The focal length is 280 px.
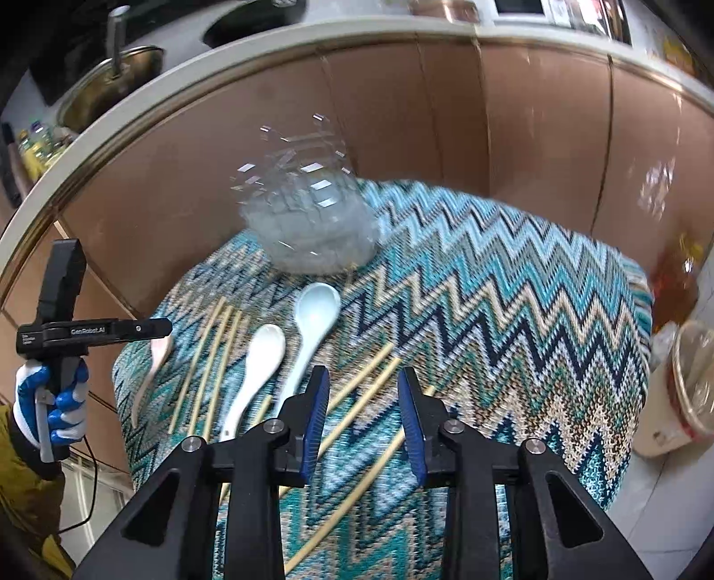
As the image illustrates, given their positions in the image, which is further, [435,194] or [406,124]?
[406,124]

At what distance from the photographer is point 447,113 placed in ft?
2.103

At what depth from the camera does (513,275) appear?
253 millimetres

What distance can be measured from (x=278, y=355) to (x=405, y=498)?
0.544ft

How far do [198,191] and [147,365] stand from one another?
0.981ft

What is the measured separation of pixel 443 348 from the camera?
222 mm

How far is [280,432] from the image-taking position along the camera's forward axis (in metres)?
0.074

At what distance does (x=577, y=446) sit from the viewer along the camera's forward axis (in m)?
0.130

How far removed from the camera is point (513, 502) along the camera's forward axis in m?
0.056

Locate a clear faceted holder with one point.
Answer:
(308, 223)

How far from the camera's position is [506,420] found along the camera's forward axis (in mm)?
166

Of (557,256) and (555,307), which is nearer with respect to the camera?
(555,307)

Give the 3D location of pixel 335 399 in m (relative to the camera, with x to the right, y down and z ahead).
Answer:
(-0.022, 0.077, 0.211)

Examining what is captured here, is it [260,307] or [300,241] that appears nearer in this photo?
[300,241]

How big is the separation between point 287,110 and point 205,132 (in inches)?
6.22

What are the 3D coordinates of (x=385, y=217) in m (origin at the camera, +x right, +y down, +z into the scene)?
(0.032, -0.122, 0.375)

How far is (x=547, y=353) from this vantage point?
0.189m

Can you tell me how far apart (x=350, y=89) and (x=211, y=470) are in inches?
24.97
